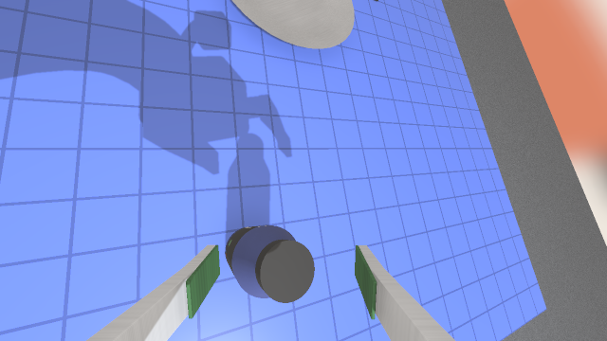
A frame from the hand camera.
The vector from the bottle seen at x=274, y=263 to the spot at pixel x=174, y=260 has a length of 15.1 cm.
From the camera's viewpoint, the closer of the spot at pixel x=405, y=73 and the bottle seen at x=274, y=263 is the bottle seen at x=274, y=263.
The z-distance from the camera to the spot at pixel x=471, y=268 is 36.2 cm.
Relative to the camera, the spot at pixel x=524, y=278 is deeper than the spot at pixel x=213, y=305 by 20.3 cm.
